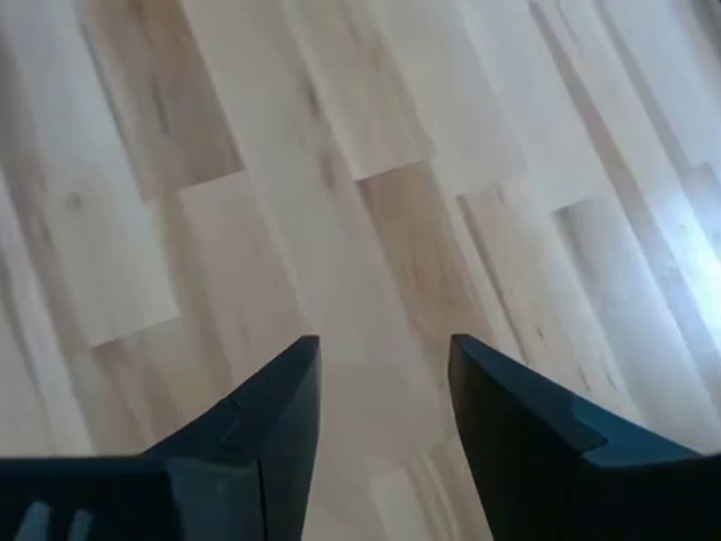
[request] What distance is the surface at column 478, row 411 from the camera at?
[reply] It's roughly 89 millimetres from the lens.
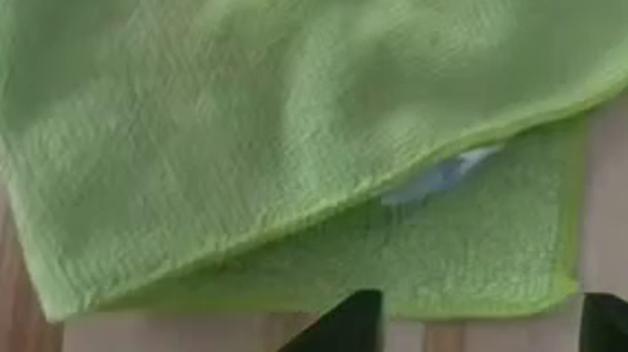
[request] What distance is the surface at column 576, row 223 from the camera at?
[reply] It's roughly 176 millimetres from the lens.
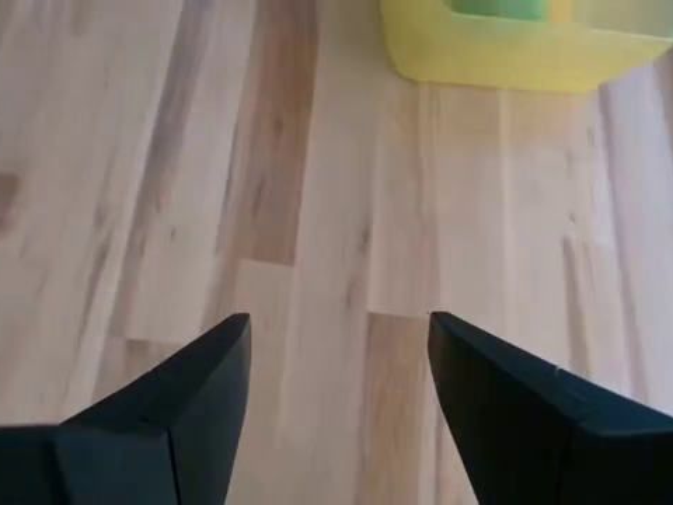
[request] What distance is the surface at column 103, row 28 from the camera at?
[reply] It's roughly 257 millimetres from the lens.
